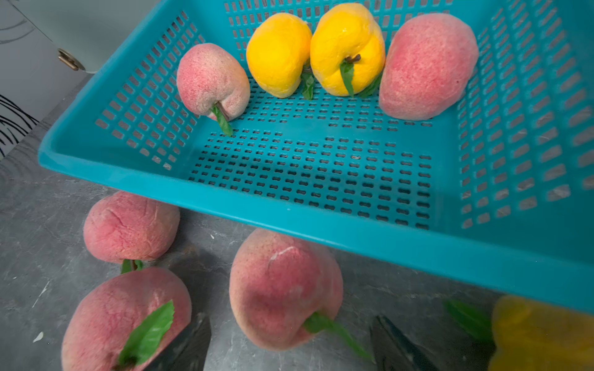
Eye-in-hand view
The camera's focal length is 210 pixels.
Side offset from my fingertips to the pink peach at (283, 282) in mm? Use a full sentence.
Centering the tool tip on the pink peach at (283, 282) calls for a sideways translation of 5 millimeters left.
